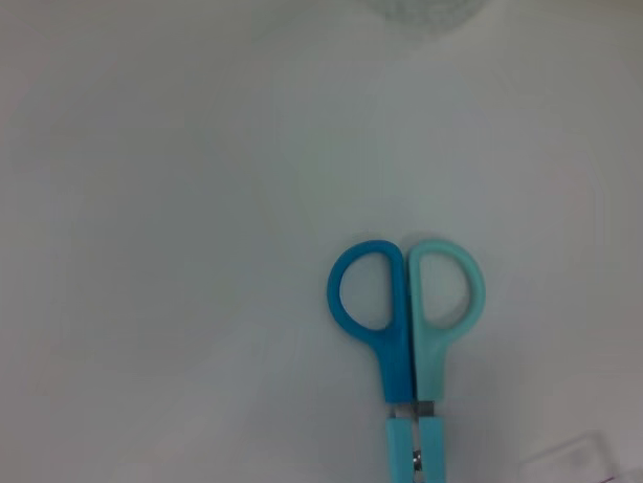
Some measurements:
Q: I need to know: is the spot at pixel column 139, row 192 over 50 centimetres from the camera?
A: Nope
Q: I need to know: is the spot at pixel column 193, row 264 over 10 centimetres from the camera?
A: Yep
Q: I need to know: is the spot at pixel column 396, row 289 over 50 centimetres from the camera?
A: Nope
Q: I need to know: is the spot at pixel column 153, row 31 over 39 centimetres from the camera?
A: Nope
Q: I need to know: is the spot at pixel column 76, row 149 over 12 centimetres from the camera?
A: Yep
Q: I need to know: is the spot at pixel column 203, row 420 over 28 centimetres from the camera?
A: Nope
